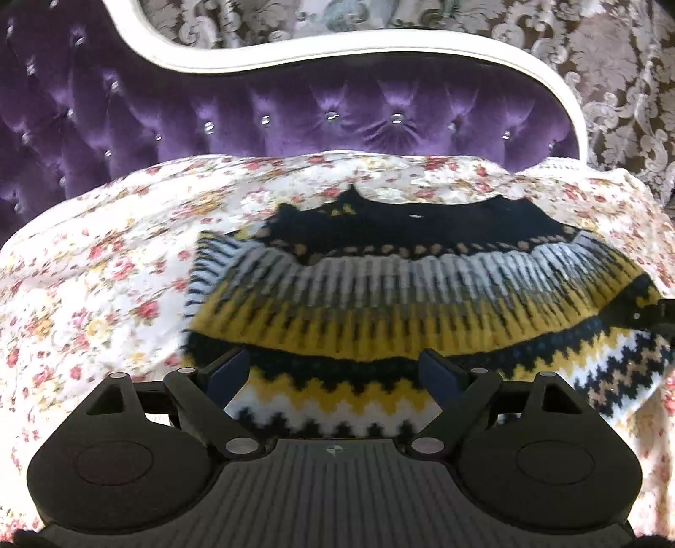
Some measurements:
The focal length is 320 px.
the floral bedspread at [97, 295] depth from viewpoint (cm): 23.3
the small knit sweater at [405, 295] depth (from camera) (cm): 20.9
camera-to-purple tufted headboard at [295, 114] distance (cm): 39.9
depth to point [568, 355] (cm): 17.1
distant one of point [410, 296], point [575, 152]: point [575, 152]
